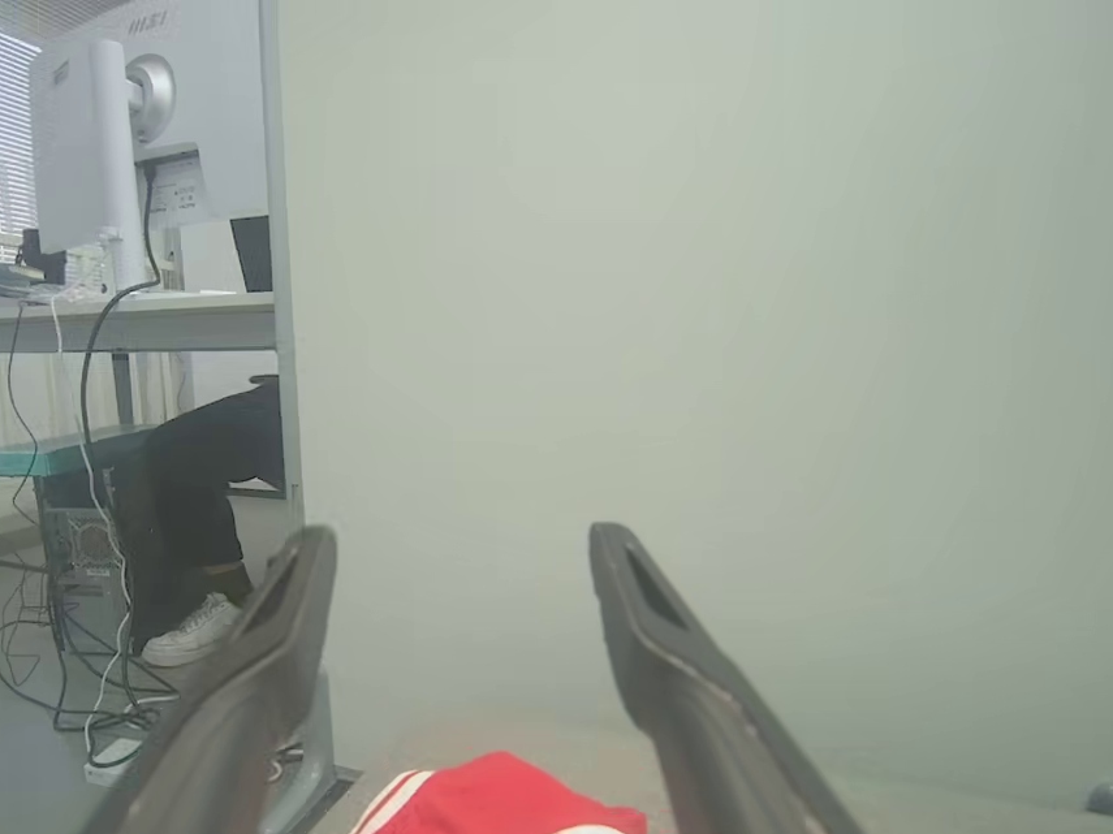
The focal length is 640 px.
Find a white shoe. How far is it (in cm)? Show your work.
Pixel: (192, 631)
Edge pixels: (155, 665), (234, 605)
Apparent size = √((234 − 155)² + (665 − 605)²) = 99 px
Actual size ≈ 22.4 cm
Distance from the camera = focal length × actual size / apparent size = 640 × 22.4 / 99 = 144.8 cm
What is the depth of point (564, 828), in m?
0.305
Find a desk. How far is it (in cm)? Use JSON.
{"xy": [29, 320], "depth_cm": 105.8}
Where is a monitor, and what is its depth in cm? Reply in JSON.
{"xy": [90, 142], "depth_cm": 106.6}
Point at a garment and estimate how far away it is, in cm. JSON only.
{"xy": [487, 833], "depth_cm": 31.2}
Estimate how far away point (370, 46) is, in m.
0.722
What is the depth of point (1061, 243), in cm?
56.8
